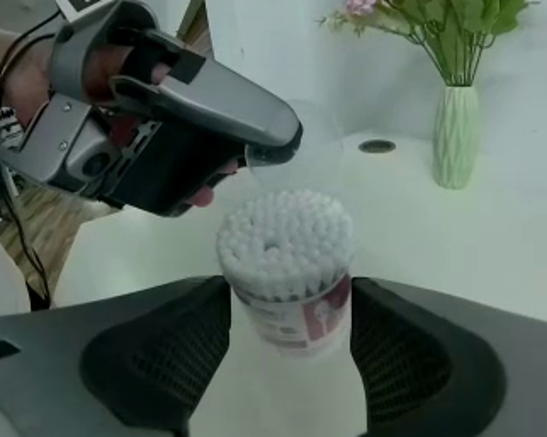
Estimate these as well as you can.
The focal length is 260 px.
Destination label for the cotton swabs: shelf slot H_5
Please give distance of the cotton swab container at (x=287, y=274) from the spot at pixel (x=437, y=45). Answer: About 28 cm.
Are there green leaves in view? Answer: Yes, at the top right.
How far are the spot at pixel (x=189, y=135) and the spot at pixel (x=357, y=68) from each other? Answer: About 51 cm.
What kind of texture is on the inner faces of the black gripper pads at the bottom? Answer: A grid-like mesh texture
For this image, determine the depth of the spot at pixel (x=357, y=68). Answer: About 49 cm.
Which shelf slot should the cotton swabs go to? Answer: Shelf slot H_5
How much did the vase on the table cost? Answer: The photo doesn't show what the vase cost, so I can't tell.
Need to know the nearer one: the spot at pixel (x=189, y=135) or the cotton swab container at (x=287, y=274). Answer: The cotton swab container at (x=287, y=274).
